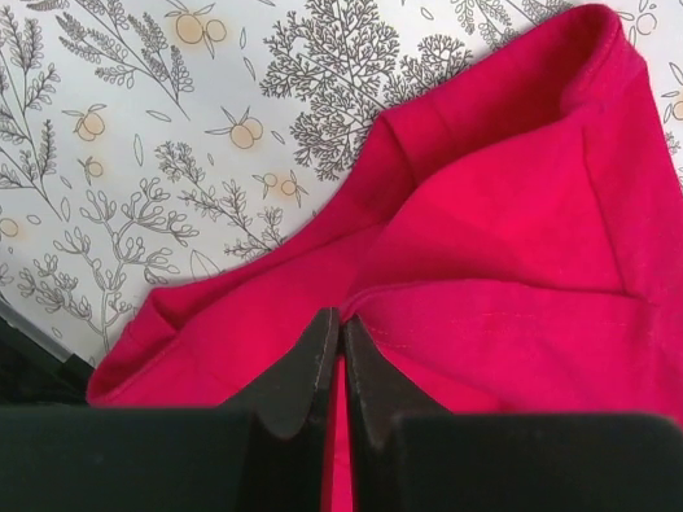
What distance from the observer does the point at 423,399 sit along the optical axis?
8.2 centimetres

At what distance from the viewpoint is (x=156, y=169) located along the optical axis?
231 millimetres

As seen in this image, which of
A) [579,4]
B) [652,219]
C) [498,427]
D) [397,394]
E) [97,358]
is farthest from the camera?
[97,358]

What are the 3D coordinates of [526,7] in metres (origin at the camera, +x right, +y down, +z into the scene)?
(0.075, -0.101, 0.206)

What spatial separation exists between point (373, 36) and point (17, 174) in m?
0.172

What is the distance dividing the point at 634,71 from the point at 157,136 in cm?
20.3

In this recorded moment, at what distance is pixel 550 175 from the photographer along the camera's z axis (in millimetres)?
225

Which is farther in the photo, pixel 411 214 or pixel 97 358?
pixel 97 358

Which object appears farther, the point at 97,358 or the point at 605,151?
the point at 97,358

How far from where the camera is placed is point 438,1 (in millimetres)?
205

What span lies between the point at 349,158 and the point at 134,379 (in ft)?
0.481

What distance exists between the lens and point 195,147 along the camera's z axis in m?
0.227

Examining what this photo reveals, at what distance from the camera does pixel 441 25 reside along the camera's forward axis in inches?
8.20

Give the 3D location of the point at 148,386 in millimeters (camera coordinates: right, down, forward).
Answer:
(-94, 64, 246)

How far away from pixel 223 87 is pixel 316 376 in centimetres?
16.3

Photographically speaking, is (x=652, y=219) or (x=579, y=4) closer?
(x=579, y=4)

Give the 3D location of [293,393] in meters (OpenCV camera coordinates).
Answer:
(-0.008, 0.023, 0.085)

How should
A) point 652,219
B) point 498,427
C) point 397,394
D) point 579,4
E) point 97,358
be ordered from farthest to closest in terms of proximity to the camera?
1. point 97,358
2. point 652,219
3. point 579,4
4. point 397,394
5. point 498,427

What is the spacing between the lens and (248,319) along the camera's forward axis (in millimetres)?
245

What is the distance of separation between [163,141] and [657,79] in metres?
0.216

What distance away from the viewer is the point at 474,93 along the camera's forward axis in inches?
8.34

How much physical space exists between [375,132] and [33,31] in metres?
0.149

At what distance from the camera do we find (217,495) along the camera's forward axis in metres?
0.030
